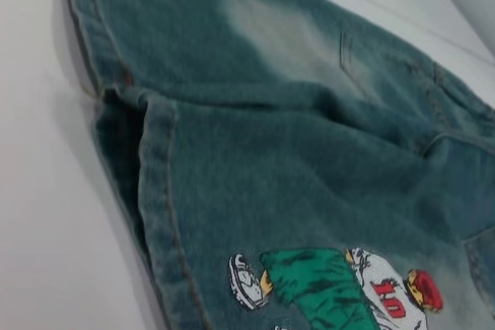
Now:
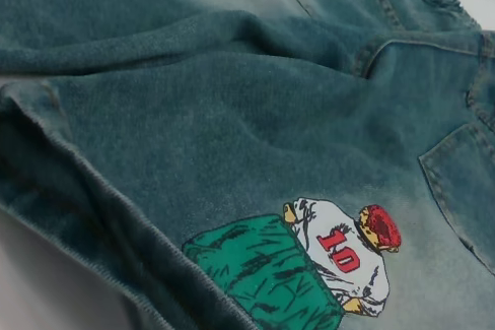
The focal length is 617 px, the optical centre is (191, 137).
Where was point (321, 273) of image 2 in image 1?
[372, 309]
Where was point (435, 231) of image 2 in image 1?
[472, 304]
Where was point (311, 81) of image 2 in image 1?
[375, 153]
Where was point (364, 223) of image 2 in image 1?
[411, 283]
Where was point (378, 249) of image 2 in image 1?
[422, 307]
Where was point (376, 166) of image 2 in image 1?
[424, 237]
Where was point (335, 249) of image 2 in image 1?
[385, 296]
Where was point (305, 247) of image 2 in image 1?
[361, 284]
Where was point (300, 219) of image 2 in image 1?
[357, 264]
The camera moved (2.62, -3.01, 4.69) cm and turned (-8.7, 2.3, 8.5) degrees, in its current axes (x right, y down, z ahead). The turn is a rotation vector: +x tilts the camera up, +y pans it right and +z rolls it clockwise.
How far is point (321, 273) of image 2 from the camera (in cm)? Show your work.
Match in image 1: (372, 309)
Lens distortion: small
With the camera's turn undone = (372, 309) rotated by (8.7, -2.3, -8.5) degrees = (357, 185)
Disparity in y = 185 - 273 = -88 px
Pixels from centre = 185 - 137 = 48 px
Depth = (focal length * move down - pixels from centre * move ahead) / disparity = (617 * (-3.01) - 48 * 4.69) / (-88) = (-1857.17 - 225.12) / (-88) = -2082.29 / (-88) = 23.7 cm
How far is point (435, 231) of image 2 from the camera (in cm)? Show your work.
Match in image 1: (472, 304)
Lens distortion: small
With the camera's turn undone = (472, 304) rotated by (8.7, -2.3, -8.5) degrees = (450, 166)
Disparity in y = 166 - 231 = -65 px
Pixels from centre = 166 - 137 = 29 px
Depth = (focal length * move down - pixels from centre * move ahead) / disparity = (617 * (-3.01) - 29 * 4.69) / (-65) = (-1857.17 - 136.01) / (-65) = -1993.18 / (-65) = 30.7 cm
